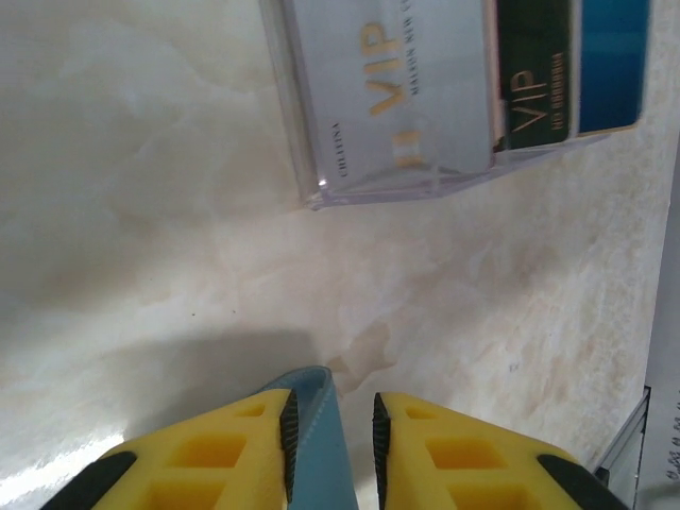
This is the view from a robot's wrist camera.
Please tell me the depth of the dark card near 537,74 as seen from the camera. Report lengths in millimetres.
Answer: Depth: 140 millimetres.
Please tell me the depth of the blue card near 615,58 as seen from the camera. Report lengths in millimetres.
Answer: Depth: 150 millimetres.
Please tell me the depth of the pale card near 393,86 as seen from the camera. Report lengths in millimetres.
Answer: Depth: 131 millimetres.
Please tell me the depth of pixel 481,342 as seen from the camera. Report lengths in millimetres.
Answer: Depth: 259 millimetres.
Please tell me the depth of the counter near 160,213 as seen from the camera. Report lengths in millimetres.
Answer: Depth: 119 millimetres.
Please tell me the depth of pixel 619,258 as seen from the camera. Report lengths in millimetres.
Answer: Depth: 437 millimetres.
